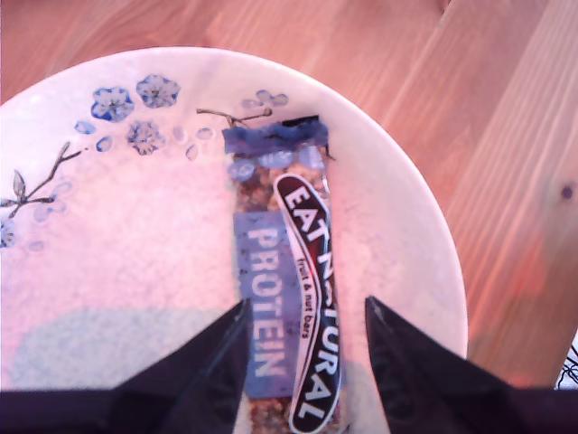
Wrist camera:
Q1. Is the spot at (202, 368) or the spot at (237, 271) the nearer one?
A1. spot at (202, 368)

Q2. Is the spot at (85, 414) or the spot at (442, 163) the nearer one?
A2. spot at (85, 414)

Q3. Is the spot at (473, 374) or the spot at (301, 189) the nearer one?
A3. spot at (473, 374)

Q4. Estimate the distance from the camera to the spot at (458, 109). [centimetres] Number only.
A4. 20.3

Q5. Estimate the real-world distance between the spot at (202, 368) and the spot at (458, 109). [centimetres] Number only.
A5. 17.6

